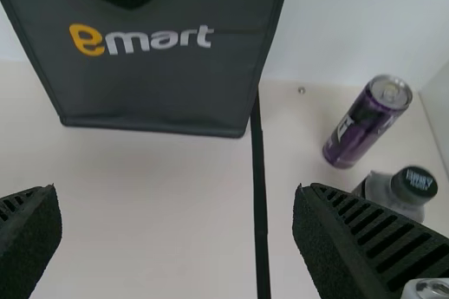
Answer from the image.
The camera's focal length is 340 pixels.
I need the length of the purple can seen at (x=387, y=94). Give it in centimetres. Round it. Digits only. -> 15
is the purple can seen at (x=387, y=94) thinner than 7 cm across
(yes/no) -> Yes.
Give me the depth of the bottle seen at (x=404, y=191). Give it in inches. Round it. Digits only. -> 13
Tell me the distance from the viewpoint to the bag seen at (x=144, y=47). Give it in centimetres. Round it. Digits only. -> 38
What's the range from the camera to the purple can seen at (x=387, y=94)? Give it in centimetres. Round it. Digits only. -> 42
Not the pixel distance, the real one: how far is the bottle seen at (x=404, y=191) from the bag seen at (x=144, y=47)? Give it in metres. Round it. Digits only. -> 0.31
